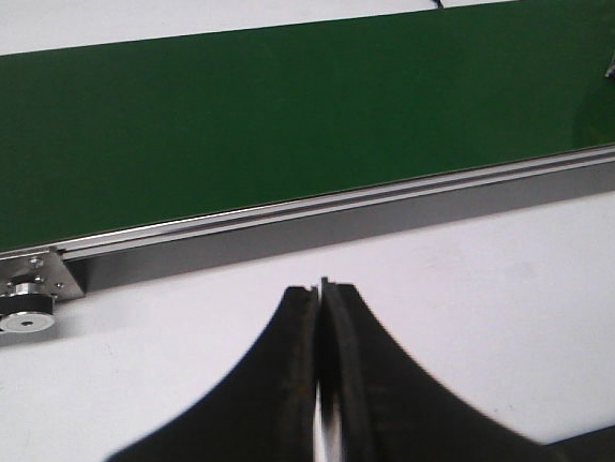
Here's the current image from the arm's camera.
From where the picture was taken, the spot at pixel (26, 57) is about 35.4 cm away.
From where the picture was taken, the spot at pixel (185, 253) is about 37.3 cm away.
From where the picture was taken, the spot at pixel (448, 333) is about 35.7 cm away.
From where the picture was taken, the spot at pixel (589, 371) is about 34.9 cm away.
